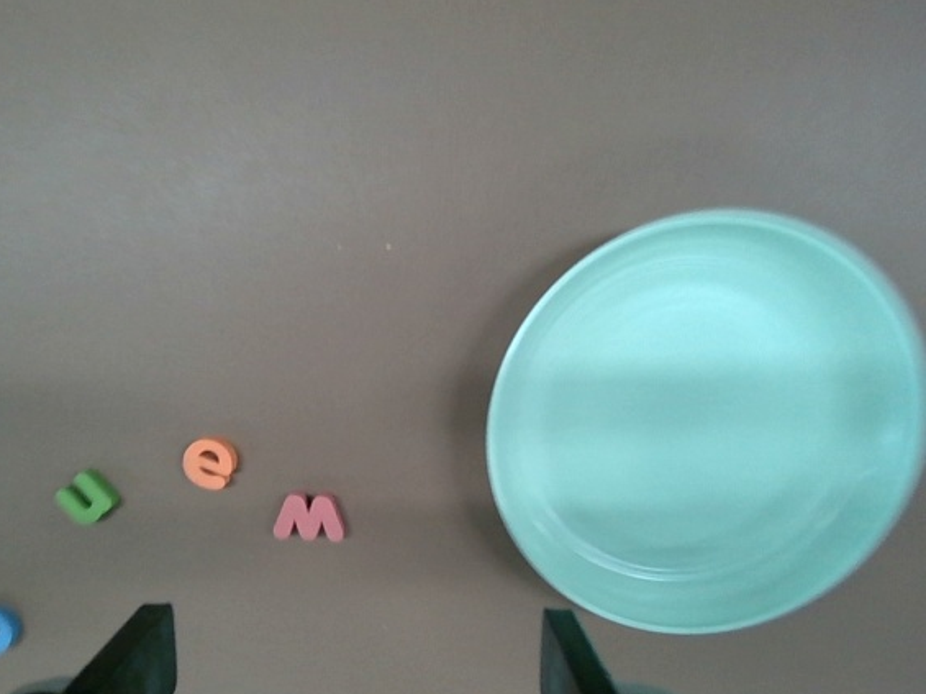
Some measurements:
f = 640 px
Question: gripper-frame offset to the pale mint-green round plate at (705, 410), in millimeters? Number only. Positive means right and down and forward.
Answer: (158, -34, 147)

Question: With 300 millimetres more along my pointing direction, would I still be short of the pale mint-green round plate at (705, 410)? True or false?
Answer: false

